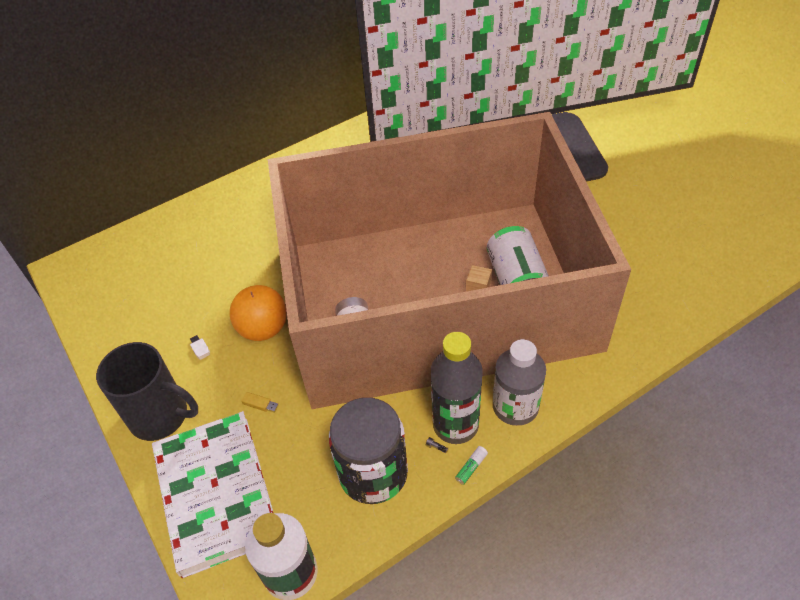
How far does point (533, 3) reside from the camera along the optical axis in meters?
1.016

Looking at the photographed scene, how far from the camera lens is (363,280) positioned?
3.571ft

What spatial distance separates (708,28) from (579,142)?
25.2 cm

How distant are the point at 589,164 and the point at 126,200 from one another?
2.442ft

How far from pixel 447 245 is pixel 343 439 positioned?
41.7 cm

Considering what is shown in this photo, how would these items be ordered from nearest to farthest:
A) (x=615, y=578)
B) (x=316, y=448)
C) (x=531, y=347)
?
(x=531, y=347) → (x=316, y=448) → (x=615, y=578)

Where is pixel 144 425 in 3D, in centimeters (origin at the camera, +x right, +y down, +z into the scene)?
(-31.5, 15.5, 91.4)

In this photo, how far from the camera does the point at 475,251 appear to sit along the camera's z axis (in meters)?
1.112

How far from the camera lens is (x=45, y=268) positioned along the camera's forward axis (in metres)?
1.140

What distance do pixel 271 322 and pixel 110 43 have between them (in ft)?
1.420

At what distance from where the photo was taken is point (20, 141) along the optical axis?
3.325 ft

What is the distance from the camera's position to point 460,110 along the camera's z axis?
44.45 inches

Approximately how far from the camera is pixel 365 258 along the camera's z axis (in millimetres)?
1115

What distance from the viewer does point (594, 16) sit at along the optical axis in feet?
3.456

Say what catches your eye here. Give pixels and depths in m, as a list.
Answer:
- block (478, 278): 1.041 m
- book (210, 492): 0.875 m

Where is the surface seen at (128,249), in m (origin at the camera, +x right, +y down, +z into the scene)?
(-0.423, -0.079, 1.156)

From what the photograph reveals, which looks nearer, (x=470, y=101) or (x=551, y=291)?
(x=551, y=291)

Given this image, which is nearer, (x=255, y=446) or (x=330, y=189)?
(x=255, y=446)
